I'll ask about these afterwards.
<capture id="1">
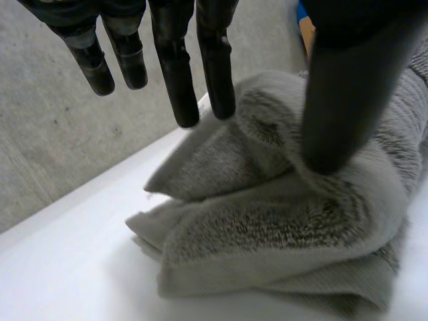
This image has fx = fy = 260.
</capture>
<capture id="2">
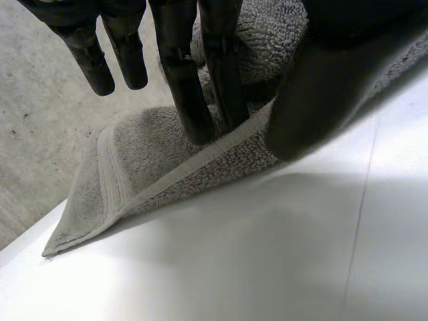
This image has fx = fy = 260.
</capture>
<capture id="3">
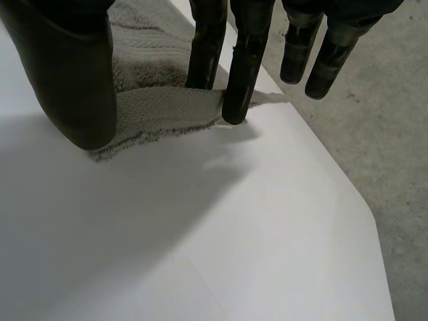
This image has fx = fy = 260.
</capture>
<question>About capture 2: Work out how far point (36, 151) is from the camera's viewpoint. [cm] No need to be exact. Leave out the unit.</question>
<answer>50</answer>
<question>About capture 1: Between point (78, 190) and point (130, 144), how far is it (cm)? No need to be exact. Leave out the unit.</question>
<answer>17</answer>
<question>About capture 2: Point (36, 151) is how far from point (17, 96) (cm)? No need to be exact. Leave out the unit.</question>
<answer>11</answer>
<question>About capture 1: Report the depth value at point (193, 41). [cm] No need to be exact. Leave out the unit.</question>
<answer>83</answer>
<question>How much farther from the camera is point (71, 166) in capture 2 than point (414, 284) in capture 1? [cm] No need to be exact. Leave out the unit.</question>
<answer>38</answer>
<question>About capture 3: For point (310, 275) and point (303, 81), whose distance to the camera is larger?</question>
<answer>point (303, 81)</answer>
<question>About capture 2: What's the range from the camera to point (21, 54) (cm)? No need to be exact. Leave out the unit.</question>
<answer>50</answer>
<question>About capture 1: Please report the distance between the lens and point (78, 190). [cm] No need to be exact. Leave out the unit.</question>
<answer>59</answer>
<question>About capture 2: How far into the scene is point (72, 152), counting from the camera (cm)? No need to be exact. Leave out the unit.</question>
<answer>54</answer>
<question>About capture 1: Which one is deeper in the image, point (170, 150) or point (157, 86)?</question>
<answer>point (157, 86)</answer>
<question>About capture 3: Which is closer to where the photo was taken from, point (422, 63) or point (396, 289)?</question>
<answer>point (422, 63)</answer>
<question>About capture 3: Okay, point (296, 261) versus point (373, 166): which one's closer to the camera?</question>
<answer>point (296, 261)</answer>
